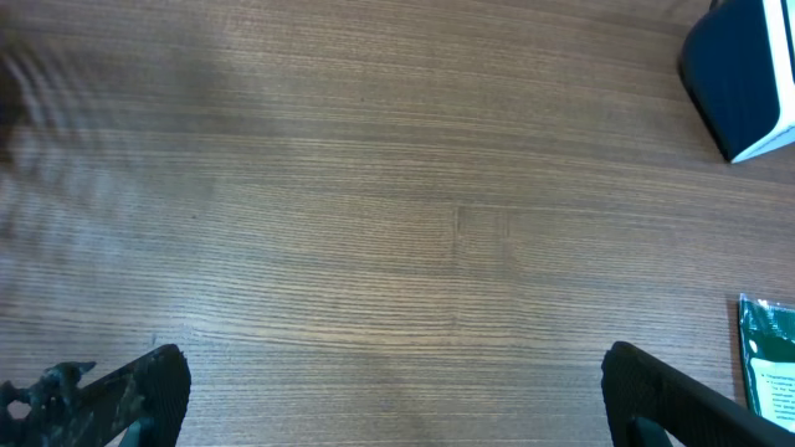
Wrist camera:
side offset the flat green plastic pouch @ (769, 360): 0.264 metres to the right
side offset the white box-shaped barcode scanner @ (745, 75): 0.250 metres to the right
the white box-shaped barcode scanner @ (745, 75) camera range: 0.287 metres
fingertip plane to the flat green plastic pouch @ (769, 360): 0.142 metres
